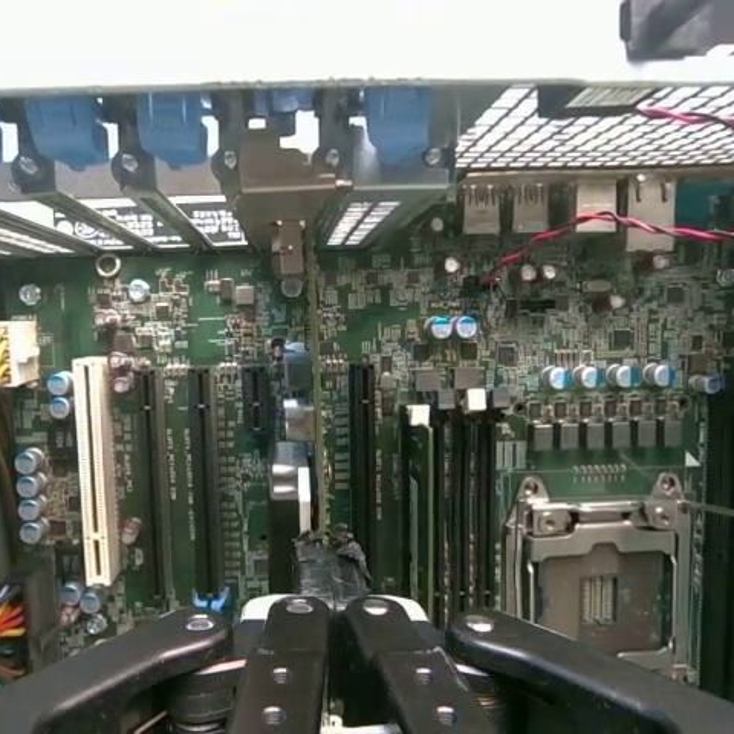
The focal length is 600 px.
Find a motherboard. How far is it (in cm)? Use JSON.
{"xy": [497, 424], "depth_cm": 23.4}
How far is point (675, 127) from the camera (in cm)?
15.3
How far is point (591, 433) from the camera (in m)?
0.234
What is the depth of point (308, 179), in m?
0.122
